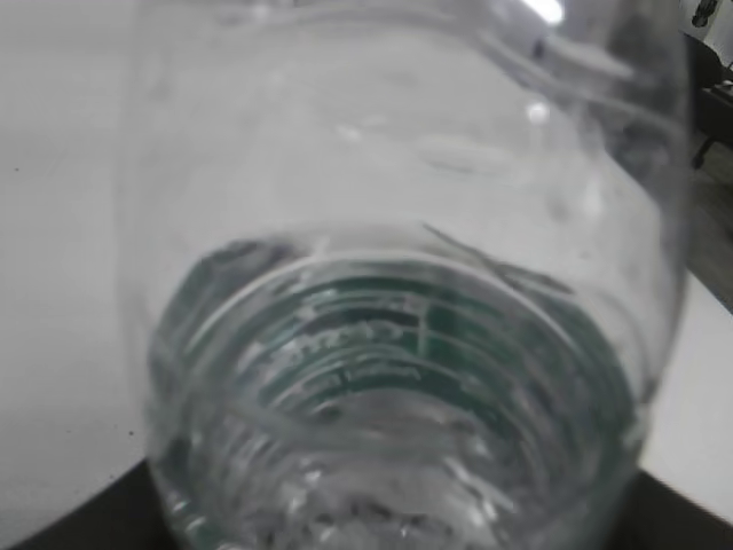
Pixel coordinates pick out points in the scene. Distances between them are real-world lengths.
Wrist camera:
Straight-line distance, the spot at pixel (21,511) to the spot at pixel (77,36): 11.0 in.
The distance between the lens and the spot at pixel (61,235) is 8.3 in.
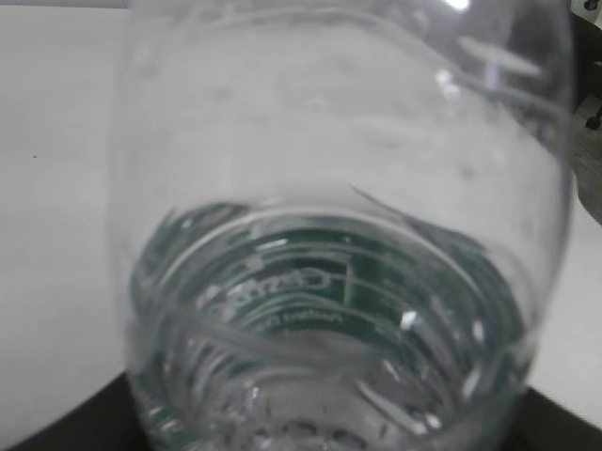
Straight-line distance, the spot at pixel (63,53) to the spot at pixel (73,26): 2.0 in.
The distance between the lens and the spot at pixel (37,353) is 6.5 in.
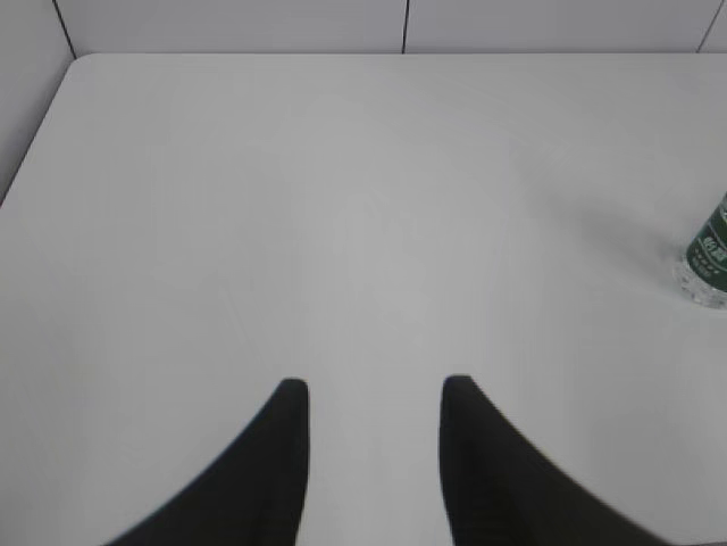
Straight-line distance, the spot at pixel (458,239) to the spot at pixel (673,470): 8.5 in.
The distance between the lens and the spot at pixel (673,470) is 13.2 in.
